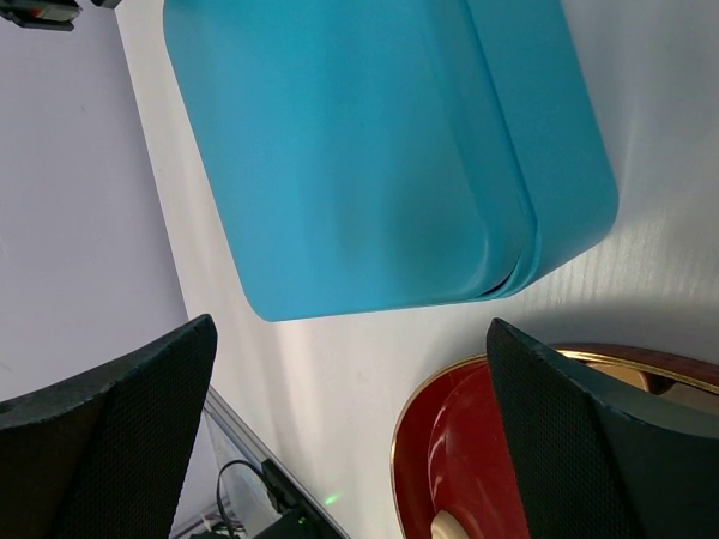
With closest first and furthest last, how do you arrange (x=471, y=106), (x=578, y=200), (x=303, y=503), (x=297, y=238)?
(x=471, y=106) < (x=578, y=200) < (x=297, y=238) < (x=303, y=503)

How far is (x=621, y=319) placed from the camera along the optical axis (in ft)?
0.58

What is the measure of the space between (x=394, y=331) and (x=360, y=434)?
125 millimetres

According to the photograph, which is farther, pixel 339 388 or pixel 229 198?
pixel 339 388

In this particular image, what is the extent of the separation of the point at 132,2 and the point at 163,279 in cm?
34.1

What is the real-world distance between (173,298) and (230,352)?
0.16m

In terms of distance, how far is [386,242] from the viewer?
165 millimetres

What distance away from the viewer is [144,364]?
0.10m

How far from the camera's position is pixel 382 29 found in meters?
0.14

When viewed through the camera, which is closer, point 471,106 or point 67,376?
point 471,106

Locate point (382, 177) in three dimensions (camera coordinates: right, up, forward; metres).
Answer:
(0.008, 0.031, 0.157)

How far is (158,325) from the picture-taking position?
2.185ft

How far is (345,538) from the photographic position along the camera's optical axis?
463 mm

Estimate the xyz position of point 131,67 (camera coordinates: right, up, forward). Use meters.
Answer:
(-0.252, 0.223, 0.513)

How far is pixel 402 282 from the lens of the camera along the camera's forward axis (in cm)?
16.6

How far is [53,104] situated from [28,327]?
26.2cm

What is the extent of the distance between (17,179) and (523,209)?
566mm

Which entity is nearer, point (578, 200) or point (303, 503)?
point (578, 200)

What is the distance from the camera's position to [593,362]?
0.17m

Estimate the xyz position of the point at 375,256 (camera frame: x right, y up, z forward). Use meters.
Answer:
(0.006, 0.005, 0.172)

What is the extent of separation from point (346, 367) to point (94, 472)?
0.917ft

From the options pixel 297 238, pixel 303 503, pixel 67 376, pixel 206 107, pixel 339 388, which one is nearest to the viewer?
pixel 297 238

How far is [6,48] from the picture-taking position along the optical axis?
466mm
